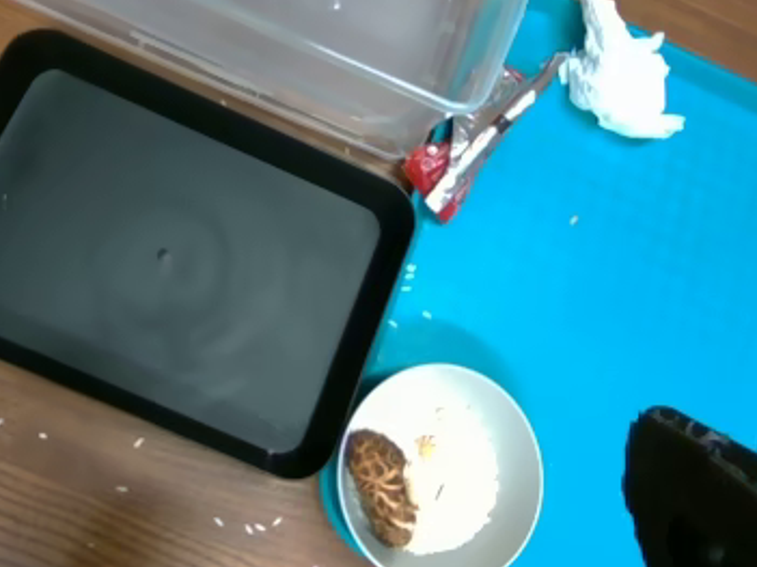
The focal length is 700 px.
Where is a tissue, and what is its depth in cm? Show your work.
Position in the image: (611, 74)
Opposite edges: (594, 113), (646, 37)
Apparent span = √((646 − 594)² + (113 − 37)²) = 92 px
Physical span ≈ 6.4 cm
Distance from the camera = focal length × physical span / apparent span = 700 × 6.4 / 92 = 48.7 cm
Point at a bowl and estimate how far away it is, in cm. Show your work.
Position in the image: (438, 386)
Opposite edges: (337, 468), (540, 468)
Apparent span = 540 − 337 = 203 px
Physical span ≈ 12.2 cm
Distance from the camera = focal length × physical span / apparent span = 700 × 12.2 / 203 = 42.1 cm
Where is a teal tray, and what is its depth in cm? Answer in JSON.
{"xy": [611, 283], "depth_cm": 48.6}
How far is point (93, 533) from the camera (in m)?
0.39
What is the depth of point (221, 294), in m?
0.43
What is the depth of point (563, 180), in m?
0.50
